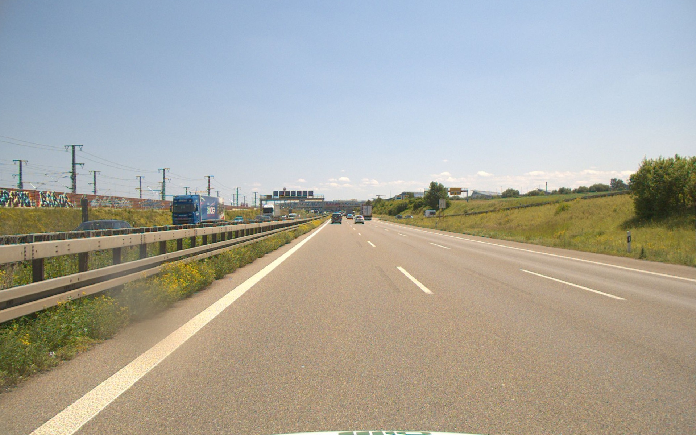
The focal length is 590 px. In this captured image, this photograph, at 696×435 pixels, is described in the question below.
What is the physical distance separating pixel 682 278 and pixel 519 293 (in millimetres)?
6668

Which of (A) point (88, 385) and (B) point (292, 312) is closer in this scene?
(A) point (88, 385)

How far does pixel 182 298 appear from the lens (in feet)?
34.7

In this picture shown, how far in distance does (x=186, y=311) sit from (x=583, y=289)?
8284mm

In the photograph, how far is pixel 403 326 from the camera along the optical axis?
8.20 meters

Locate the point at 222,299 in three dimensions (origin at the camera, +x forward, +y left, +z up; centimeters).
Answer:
(1052, 236, -148)

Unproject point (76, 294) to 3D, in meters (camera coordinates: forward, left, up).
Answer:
(7.36, 3.49, -0.96)

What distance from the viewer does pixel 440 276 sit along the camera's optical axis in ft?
49.9

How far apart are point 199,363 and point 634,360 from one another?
463 centimetres

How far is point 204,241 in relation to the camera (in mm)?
16633

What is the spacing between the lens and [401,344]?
705cm

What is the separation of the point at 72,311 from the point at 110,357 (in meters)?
0.87

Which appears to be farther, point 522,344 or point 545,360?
point 522,344

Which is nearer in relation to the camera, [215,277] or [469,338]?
[469,338]

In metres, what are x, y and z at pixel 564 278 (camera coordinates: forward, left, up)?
(15.06, -5.43, -1.58)

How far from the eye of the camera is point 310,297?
11135mm

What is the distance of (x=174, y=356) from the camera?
6.31m

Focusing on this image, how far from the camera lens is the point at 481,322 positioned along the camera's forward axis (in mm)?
8530

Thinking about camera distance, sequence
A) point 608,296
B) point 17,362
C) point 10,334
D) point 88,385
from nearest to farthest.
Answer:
point 88,385 < point 17,362 < point 10,334 < point 608,296

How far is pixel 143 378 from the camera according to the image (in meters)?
5.47

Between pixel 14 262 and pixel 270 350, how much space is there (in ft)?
9.61

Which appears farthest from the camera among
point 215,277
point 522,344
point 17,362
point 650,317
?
point 215,277

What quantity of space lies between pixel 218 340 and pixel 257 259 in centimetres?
1308
